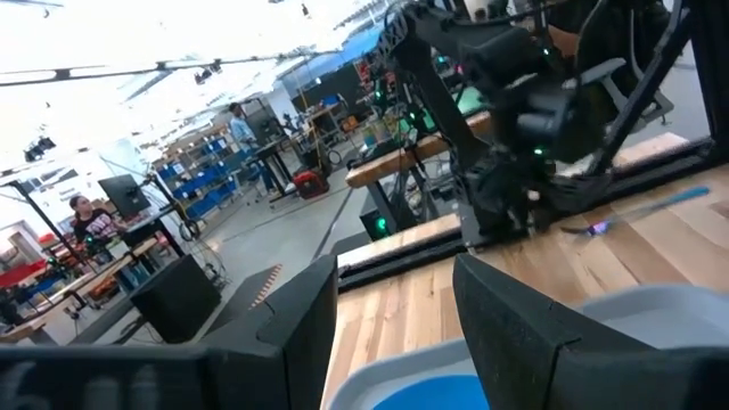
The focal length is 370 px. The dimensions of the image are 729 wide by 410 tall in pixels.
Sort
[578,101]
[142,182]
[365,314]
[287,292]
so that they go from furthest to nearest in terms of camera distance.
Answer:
[142,182] > [365,314] > [578,101] > [287,292]

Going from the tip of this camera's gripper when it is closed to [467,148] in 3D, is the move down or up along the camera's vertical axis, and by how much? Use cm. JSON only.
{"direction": "up", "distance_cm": 11.9}

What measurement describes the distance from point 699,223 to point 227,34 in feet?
19.204

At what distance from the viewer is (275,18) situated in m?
5.227

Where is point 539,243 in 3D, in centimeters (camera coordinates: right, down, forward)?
(28.7, 5.8, 61.2)

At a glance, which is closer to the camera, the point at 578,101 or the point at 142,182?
the point at 578,101

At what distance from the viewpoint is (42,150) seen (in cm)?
433.7

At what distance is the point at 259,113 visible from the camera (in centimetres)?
556.5

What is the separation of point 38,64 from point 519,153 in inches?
156.42

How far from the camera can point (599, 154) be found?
0.586m

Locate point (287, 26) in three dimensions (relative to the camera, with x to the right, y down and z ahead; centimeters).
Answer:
(-114.1, -261.0, 527.5)

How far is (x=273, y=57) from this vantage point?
17.688ft

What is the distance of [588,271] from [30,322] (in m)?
3.424

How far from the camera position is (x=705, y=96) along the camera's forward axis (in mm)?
537

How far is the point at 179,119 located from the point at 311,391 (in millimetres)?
6095

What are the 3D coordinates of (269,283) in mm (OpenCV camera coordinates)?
(-872, 668, 3294)

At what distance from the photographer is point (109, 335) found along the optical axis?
309.5cm

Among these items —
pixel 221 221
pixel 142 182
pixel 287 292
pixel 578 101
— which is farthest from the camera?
pixel 221 221

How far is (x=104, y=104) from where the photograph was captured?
476.8 cm

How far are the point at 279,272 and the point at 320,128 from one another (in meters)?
2.864

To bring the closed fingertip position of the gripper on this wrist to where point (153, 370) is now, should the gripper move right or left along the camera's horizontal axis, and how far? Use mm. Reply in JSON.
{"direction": "left", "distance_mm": 31}

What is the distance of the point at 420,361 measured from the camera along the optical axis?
1.599 feet

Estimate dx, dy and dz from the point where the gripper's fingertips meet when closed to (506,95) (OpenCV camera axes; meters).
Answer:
(0.149, -0.148, 0.309)

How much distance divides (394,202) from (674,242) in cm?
166.8

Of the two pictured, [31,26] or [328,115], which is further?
[328,115]

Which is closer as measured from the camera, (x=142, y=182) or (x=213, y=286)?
(x=213, y=286)

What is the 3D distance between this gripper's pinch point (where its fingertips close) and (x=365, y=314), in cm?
58.7
